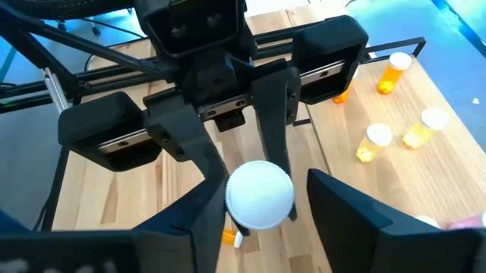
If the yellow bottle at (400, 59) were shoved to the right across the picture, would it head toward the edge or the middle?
the edge
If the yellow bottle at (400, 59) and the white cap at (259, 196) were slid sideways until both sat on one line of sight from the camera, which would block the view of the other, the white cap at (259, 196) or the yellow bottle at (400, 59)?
the white cap
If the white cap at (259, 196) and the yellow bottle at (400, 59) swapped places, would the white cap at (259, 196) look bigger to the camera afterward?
no
